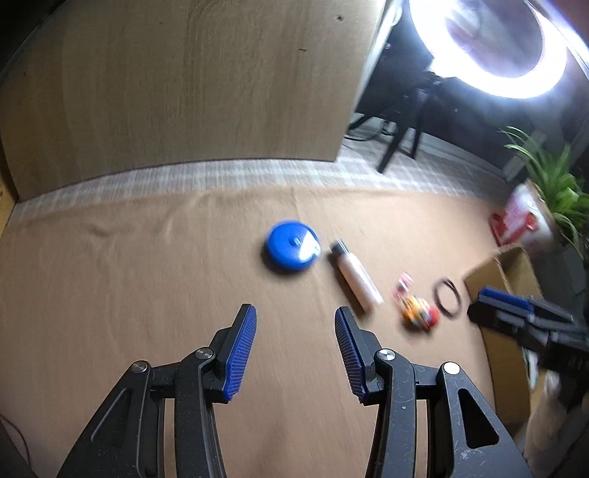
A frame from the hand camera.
in the frame, does the blue round lid at (x=292, y=250) sit left or right of the pink charm at (x=417, y=311)?
left
Would the small pale bottle at (x=357, y=275) be too wide for fingers opened to 4 centimeters?
no
Does the blue round lid at (x=292, y=250) measure wider than 3 centimeters?
yes
What camera-frame translation would place the small pale bottle at (x=357, y=275) exactly where the pink charm at (x=417, y=311) is (left/right, up/down, forward/back)? Report lengths in centimetres.
right by 6.5, down by 3.8 and back by 0.4
